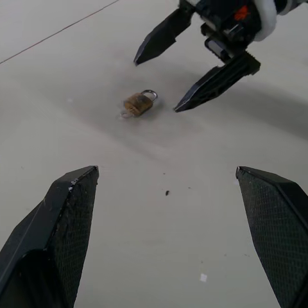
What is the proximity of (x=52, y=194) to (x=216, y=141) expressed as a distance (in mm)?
185

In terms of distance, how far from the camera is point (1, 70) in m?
0.243

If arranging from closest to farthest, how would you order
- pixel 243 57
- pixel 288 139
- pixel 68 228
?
pixel 68 228 < pixel 243 57 < pixel 288 139

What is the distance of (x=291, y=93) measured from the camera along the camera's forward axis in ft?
1.013

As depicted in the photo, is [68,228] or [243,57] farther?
[243,57]

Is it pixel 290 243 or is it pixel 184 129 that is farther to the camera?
pixel 184 129

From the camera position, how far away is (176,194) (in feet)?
0.630

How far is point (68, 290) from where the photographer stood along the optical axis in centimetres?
6.7

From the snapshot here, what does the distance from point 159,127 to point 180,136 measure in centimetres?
2.1

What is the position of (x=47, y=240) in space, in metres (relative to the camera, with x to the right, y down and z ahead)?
(-0.025, 0.021, 0.058)

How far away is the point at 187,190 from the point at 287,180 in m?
0.120

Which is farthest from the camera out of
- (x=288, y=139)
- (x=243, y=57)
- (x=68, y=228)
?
(x=288, y=139)

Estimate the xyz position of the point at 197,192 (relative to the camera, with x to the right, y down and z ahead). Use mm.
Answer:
(34, 30, 197)

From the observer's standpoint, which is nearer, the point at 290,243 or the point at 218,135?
the point at 290,243

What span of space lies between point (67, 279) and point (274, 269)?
0.196ft

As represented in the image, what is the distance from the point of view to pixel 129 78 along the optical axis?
0.866 feet

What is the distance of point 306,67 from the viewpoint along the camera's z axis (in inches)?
14.21

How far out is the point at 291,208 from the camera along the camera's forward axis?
2.70 inches

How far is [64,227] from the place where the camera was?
0.065 metres

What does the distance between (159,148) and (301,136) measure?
0.155 meters

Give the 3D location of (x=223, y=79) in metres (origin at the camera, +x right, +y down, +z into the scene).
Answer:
(0.057, -0.061, 0.210)

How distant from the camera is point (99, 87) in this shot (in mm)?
248
